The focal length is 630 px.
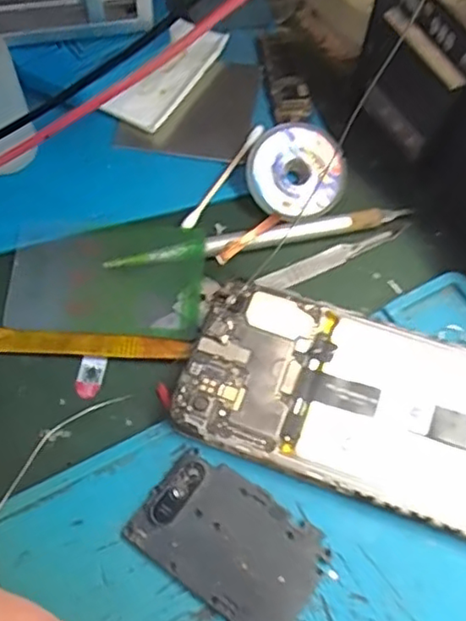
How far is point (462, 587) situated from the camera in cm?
22.5

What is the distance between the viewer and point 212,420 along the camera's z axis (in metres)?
0.25

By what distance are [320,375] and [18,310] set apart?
13.5 centimetres

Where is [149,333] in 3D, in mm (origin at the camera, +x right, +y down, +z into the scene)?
(-37, 10, 274)

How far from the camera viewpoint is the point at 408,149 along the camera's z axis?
0.28 m

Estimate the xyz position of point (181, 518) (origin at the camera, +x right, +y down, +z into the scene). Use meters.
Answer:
(-0.019, 0.078, 0.233)

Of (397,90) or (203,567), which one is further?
(397,90)

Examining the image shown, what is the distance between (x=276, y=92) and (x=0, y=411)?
8.28 inches

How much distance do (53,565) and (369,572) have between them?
11.6 cm

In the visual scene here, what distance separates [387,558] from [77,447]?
12.6 cm

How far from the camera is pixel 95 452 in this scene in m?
0.25

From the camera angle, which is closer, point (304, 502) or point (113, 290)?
point (304, 502)

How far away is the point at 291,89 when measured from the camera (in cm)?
33.4

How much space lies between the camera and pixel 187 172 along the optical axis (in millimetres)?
313

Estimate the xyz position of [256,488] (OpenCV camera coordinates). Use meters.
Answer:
(0.009, 0.068, 0.240)

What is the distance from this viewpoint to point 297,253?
0.29m

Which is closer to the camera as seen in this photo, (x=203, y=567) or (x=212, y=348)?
(x=203, y=567)

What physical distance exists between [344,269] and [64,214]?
5.24 inches

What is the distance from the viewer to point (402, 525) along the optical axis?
23.4 centimetres

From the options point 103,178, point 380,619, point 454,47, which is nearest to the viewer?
point 380,619

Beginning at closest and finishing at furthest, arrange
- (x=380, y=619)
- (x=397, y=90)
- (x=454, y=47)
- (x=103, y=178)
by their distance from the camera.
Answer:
(x=380, y=619), (x=454, y=47), (x=397, y=90), (x=103, y=178)

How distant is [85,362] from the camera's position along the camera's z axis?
0.27 metres

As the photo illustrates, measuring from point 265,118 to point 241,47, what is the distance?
0.190 feet
